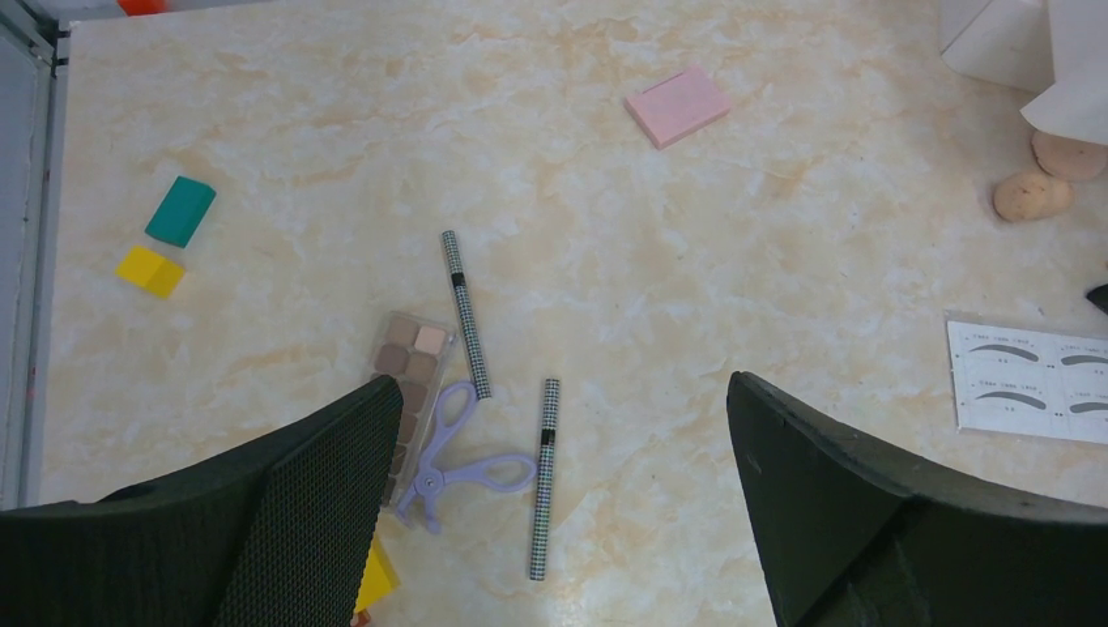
Which way, right or left, would the teal block at [190, 196] travel in the picture if someone kicked it straight away from the palette at [413, 338]?
left
If the teal block at [190, 196] were shoved sideways into the palette at [413, 338], which side of the teal block at [190, 196] would take the hit, left or right, as the camera sees it?
right
Someone sees this photo directly on a screen. Which half, right or left, should they look at to find the yellow block at [144, 268]?
left
If the photo is revealed on screen with an upward wipe, which of the palette at [413, 338] or the teal block at [190, 196] shows up first?
the palette
